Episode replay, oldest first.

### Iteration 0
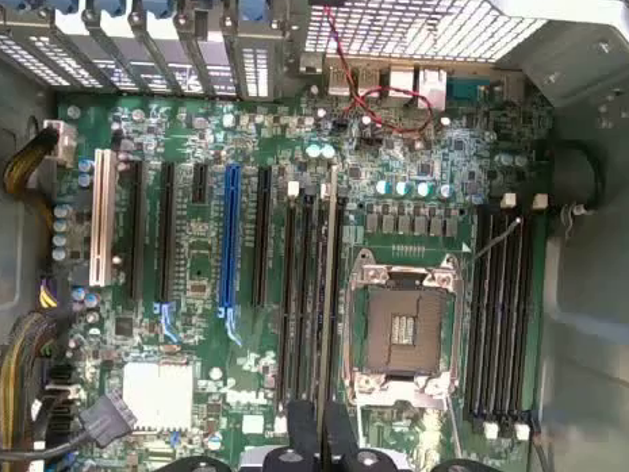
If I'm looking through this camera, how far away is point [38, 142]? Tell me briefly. Maybe 26.9 cm.
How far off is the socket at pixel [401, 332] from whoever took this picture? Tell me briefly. About 35.0 cm from the camera.
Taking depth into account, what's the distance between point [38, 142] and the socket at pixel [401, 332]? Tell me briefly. Around 24.3 cm, point to point.

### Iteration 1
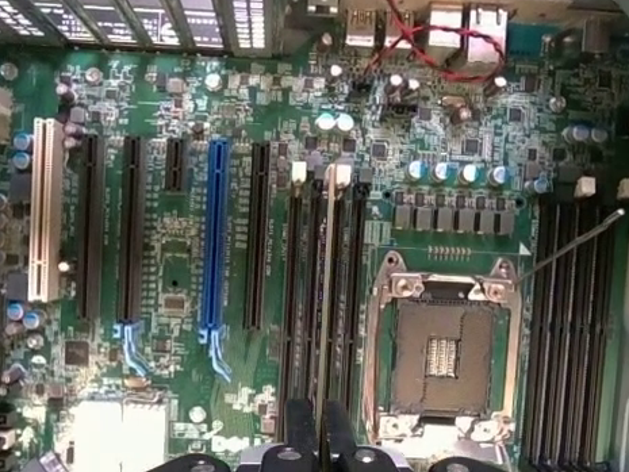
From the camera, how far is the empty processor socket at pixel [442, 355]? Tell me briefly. Depth: 26.8 cm.
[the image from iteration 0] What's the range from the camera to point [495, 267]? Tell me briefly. Around 35.7 cm.
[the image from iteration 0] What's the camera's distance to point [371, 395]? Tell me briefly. It's about 34.3 cm away.
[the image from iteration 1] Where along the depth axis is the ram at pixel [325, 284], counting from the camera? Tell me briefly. 25.8 cm.
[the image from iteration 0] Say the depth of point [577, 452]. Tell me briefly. It's roughly 31.8 cm from the lens.
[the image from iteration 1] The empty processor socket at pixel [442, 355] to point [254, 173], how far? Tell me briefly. About 12.9 cm.
